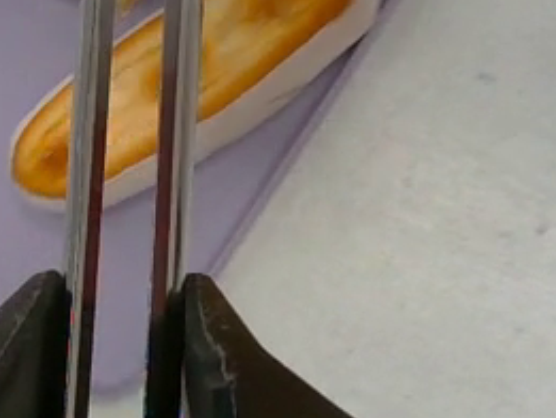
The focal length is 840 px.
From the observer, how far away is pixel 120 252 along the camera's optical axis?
0.444 meters

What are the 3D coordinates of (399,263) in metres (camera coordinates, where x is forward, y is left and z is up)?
(0.426, -0.059, -0.027)

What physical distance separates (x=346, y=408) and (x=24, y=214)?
7.92 inches

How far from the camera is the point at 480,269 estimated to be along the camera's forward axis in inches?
16.56

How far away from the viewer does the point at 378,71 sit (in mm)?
434

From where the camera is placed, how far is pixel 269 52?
15.63 inches

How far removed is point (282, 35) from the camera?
1.302 ft

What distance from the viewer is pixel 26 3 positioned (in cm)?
46.2

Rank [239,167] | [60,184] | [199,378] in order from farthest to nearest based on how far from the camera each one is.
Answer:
[239,167], [60,184], [199,378]

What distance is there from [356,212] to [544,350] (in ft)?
0.356

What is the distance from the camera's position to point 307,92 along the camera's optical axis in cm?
43.5

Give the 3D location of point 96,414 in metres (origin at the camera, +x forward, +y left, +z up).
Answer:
(0.442, 0.098, -0.111)

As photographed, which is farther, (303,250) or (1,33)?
(1,33)

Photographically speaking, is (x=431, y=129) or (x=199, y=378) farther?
(x=431, y=129)

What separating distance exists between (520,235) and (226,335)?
0.330 metres

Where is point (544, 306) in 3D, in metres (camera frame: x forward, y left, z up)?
(0.415, -0.124, -0.046)

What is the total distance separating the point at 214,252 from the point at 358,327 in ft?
0.270

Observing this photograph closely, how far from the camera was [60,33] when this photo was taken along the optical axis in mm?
458

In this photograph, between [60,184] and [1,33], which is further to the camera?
[1,33]

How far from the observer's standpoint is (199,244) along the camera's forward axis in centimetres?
43.9

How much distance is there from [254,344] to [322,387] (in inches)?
12.88

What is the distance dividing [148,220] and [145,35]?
0.100 meters

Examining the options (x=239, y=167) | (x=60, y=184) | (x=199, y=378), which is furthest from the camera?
(x=239, y=167)
